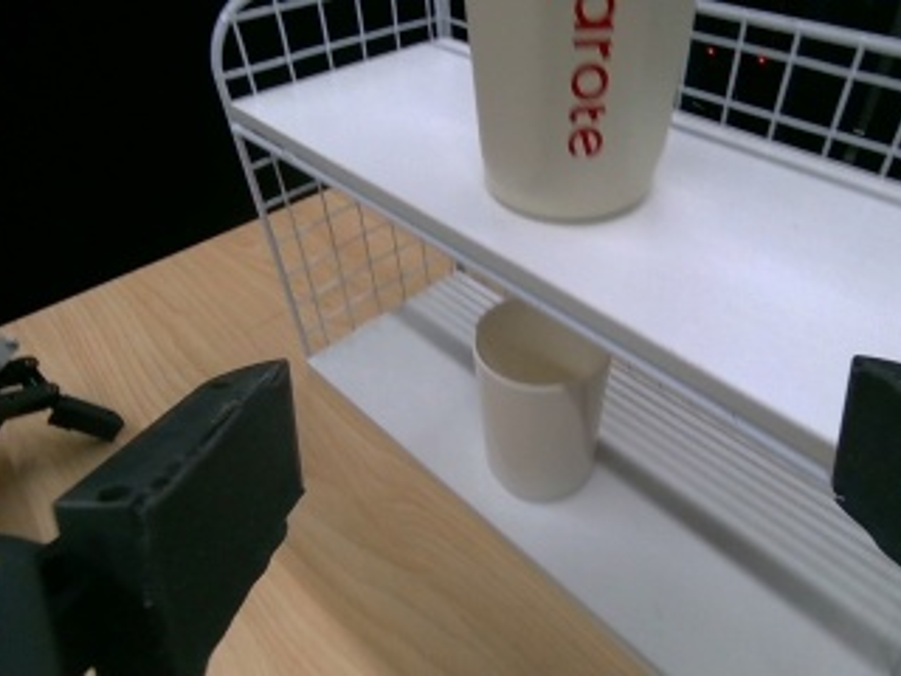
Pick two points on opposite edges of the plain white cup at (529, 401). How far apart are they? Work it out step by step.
Physical size: about 6.1 cm
Edge pixels: (480, 393), (599, 413)
Size in pixels = sqrt((599 - 480)^2 + (413 - 393)^2) = 121 px
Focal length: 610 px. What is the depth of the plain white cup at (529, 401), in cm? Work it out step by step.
Distance from the camera = focal length * physical size / size in pixels = 610 * 6.1 / 121 = 30.8 cm
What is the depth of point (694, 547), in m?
0.334
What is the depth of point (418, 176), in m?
0.260
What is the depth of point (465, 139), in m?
0.285
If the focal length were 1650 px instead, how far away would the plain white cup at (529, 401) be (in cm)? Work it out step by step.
Distance from the camera = focal length * physical size / size in pixels = 1650 * 6.1 / 121 = 83.2 cm
